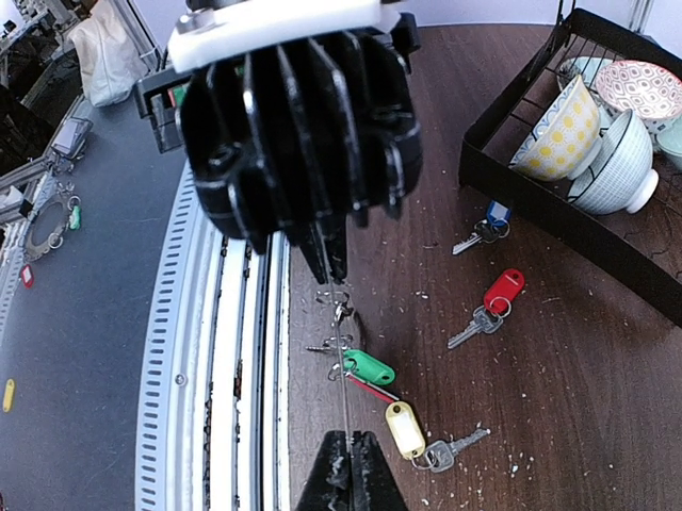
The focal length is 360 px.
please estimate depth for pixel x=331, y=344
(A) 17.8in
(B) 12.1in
(B)
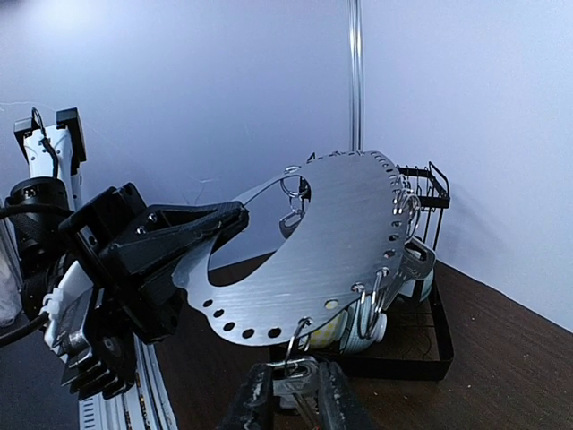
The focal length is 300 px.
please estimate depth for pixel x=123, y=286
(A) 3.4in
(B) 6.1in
(B)
